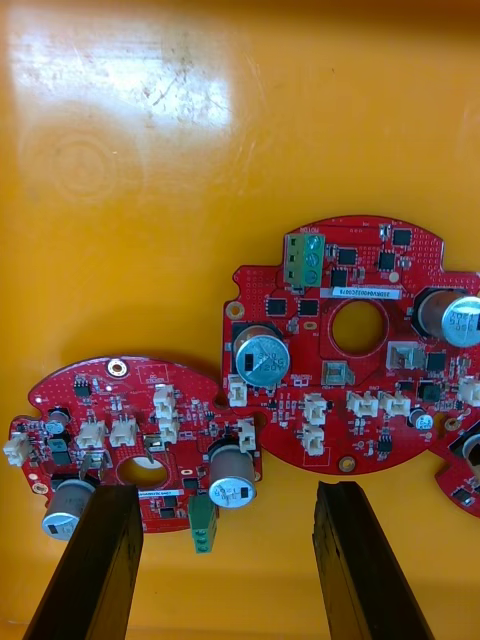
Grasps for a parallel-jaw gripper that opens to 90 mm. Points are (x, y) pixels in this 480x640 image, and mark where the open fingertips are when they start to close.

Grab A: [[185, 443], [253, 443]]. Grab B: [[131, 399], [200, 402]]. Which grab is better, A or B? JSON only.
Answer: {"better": "B", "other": "misses"}

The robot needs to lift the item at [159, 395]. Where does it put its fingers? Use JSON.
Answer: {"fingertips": [[135, 412], [195, 411]]}

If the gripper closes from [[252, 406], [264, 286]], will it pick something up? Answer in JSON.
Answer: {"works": true}

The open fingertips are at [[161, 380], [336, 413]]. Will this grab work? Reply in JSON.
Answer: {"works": false, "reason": "slips"}

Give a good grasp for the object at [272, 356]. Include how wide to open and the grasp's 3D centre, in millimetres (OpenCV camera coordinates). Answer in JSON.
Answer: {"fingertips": [[200, 350], [315, 345]], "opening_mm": 38, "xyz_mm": [9, 12, 128]}

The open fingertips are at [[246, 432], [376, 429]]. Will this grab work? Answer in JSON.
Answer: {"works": false, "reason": "blocked"}

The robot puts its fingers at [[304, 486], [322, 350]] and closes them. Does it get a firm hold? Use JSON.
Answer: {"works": true}

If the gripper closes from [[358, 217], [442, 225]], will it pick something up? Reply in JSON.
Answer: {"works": false, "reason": "misses"}

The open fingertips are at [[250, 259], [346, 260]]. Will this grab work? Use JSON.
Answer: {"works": true}

